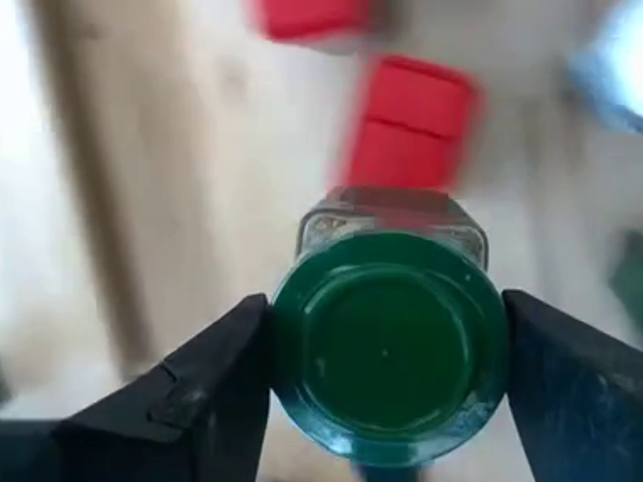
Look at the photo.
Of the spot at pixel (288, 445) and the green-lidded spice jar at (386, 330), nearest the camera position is the green-lidded spice jar at (386, 330).
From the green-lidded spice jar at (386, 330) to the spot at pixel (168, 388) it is 4 centimetres.
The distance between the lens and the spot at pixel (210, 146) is 33 centimetres.
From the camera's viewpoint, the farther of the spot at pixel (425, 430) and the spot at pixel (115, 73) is the spot at pixel (115, 73).
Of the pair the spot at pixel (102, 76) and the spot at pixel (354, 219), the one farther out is the spot at pixel (102, 76).
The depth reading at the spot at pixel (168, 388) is 7 centimetres.
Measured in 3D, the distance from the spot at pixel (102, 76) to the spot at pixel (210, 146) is 8 centimetres.
